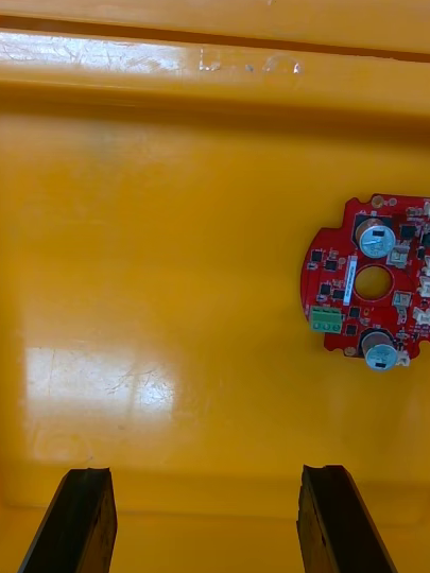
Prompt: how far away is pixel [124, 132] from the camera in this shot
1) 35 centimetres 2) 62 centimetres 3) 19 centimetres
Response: 3

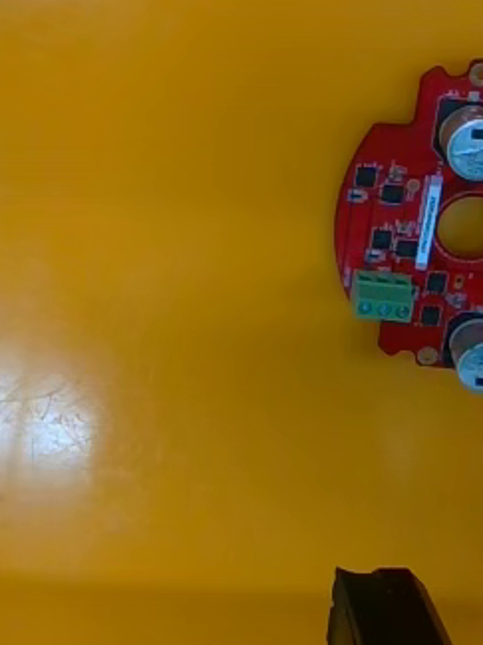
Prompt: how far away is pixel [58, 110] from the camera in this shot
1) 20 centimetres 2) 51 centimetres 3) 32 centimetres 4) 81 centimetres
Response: 1

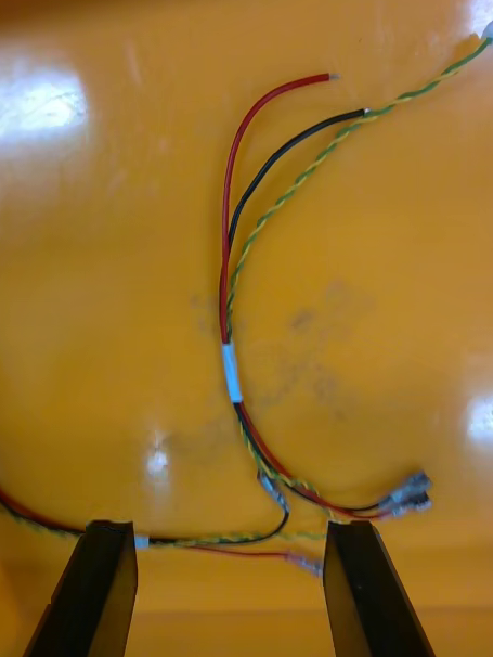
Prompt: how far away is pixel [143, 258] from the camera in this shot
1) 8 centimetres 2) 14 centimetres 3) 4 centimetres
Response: 2

